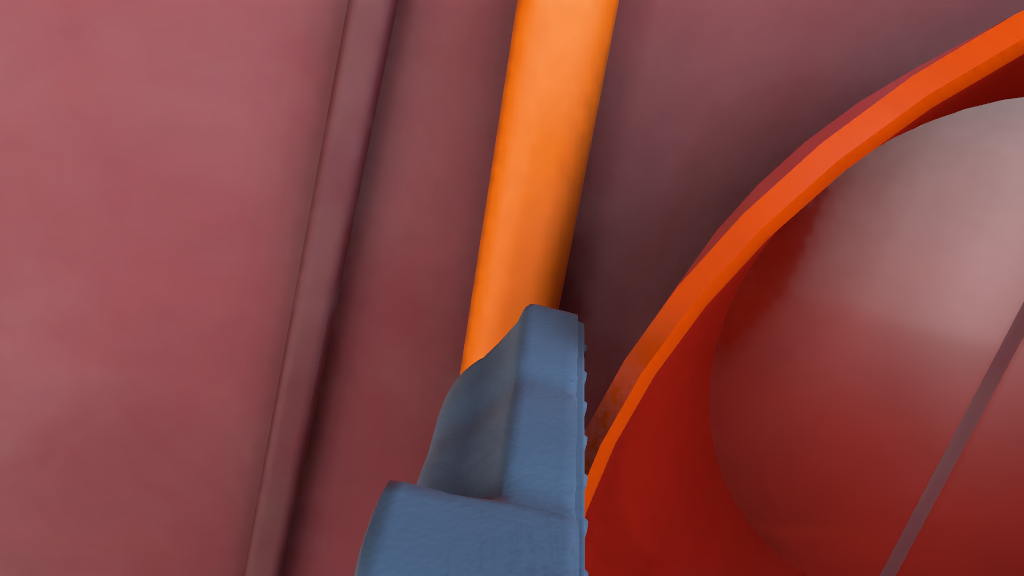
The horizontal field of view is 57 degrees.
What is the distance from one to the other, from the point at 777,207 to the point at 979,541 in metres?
0.17

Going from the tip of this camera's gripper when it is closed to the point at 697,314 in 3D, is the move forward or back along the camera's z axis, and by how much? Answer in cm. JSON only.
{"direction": "back", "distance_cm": 2.6}

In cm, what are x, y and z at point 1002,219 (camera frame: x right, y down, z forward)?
(10.8, -1.5, 20.8)

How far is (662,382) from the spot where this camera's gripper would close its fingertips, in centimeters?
3.8

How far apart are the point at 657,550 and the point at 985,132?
0.11m

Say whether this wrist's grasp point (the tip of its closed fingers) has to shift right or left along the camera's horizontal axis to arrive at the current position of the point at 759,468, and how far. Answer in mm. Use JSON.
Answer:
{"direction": "right", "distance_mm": 54}

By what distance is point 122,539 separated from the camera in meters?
0.26

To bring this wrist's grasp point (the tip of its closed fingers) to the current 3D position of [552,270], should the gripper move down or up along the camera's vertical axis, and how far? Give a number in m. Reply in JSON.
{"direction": "up", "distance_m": 0.022}

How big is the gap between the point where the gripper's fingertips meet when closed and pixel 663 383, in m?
0.04

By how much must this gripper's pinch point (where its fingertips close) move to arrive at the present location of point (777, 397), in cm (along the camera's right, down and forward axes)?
(5.6, 0.8, 7.8)

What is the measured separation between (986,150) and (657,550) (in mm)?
111

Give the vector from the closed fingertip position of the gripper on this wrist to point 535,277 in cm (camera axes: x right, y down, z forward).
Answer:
(-0.3, -2.1, 5.4)

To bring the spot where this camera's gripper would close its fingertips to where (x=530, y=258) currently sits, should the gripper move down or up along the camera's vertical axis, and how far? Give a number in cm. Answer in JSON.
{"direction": "up", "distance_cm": 2.5}

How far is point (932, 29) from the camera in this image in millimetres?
200

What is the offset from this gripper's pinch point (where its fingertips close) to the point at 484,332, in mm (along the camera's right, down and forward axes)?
(-14, -9, 61)

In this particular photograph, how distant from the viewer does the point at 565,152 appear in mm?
193

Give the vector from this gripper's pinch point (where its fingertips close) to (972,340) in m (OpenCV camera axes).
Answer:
(0.100, -0.006, 0.070)

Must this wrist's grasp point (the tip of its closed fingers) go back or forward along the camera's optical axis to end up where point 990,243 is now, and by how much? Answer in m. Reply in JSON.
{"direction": "forward", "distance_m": 0.061}

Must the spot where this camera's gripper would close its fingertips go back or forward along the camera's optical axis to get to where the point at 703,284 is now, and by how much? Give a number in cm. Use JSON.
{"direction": "back", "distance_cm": 2.9}

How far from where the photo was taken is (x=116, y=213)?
22.2 cm
